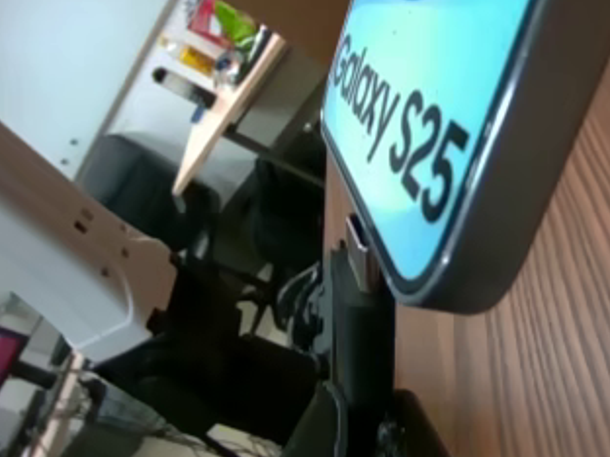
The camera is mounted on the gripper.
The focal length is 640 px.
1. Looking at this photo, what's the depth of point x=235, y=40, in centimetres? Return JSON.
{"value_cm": 222.1}
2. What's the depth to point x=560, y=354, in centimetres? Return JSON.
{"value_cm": 29.9}
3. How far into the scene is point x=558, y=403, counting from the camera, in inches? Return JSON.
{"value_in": 11.4}
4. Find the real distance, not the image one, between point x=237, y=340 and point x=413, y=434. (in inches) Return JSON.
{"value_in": 13.8}
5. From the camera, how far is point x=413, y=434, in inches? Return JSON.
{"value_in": 3.0}
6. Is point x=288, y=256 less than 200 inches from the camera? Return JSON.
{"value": true}
